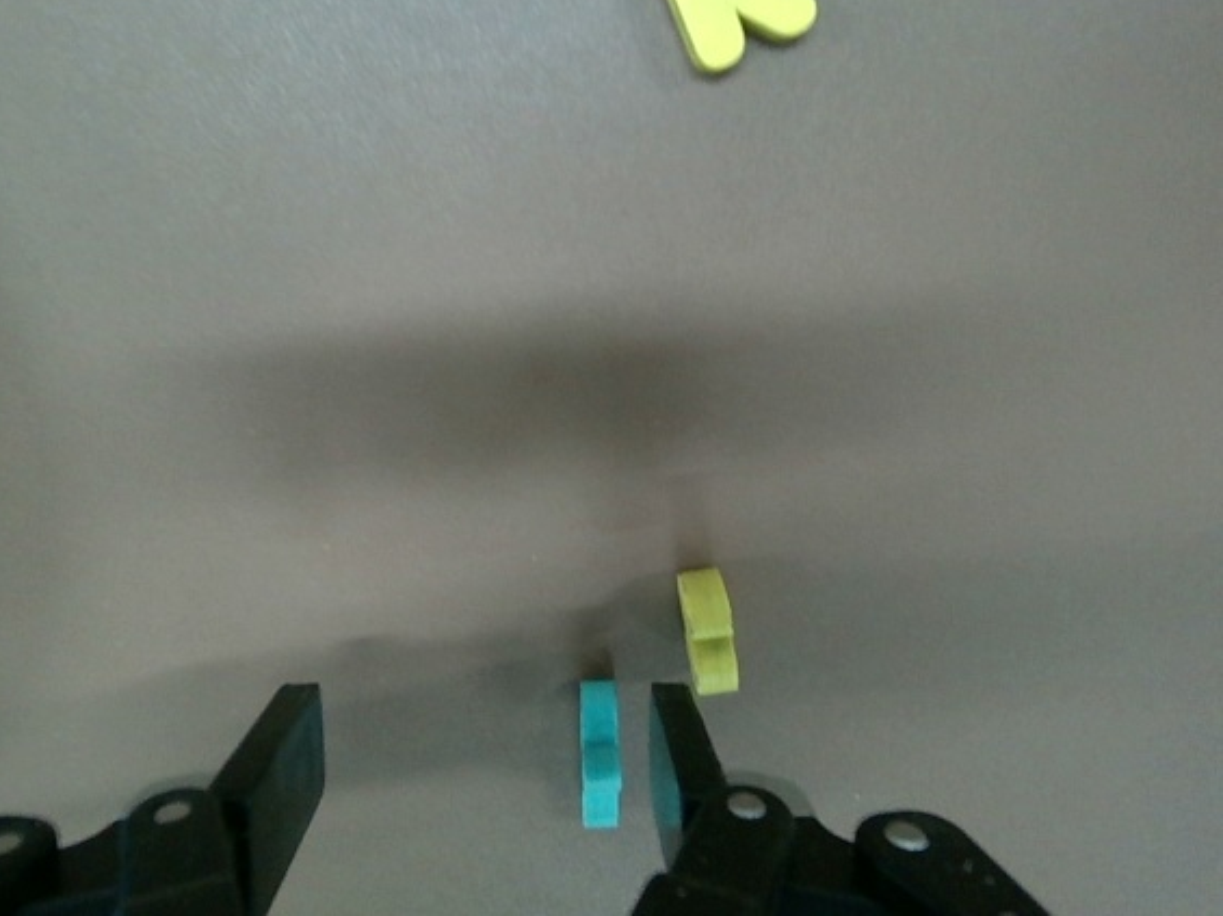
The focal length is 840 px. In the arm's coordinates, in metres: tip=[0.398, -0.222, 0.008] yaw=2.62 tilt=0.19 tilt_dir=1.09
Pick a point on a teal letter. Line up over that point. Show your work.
Teal letter: at (596, 756)
Spot straight below the gripper: (488, 671)
Gap right in the image ≈ 0.023 m
Gap up in the image ≈ -0.016 m
Image right, in the arm's axes = (cos(yaw), sin(yaw)) = (cos(2.62), sin(2.62)) = (-0.867, 0.498)
Image up, in the arm's axes = (-sin(yaw), cos(yaw)) = (-0.498, -0.867)
Move = gap right × image right + gap up × image up = 0.023 × (-0.867, 0.498) + (-0.016) × (-0.498, -0.867) = (-0.012, 0.025) m
Goal = tip + move = (0.398, -0.222) + (-0.012, 0.025) = (0.386, -0.197) m
Length of the move = √((-0.012)² + 0.025²) = 0.028 m
Lined up before moving (within 0.02 m)? 0.028 ≥ 0.02, so no
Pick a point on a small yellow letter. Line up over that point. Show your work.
Small yellow letter: at (704, 631)
Spot straight below the gripper: (488, 671)
Gap right in the image ≈ 0.043 m
Gap up in the image ≈ 0.018 m
Image right, in the arm's axes = (cos(yaw), sin(yaw)) = (cos(2.62), sin(2.62)) = (-0.867, 0.498)
Image up, in the arm's axes = (-sin(yaw), cos(yaw)) = (-0.498, -0.867)
Move = gap right × image right + gap up × image up = 0.043 × (-0.867, 0.498) + 0.018 × (-0.498, -0.867) = (-0.046, 0.006) m
Goal = tip + move = (0.398, -0.222) + (-0.046, 0.006) = (0.352, -0.216) m
Length of the move = √((-0.046)² + 0.006²) = 0.046 m
Lined up before moving (within 0.02 m)? 0.046 ≥ 0.02, so no
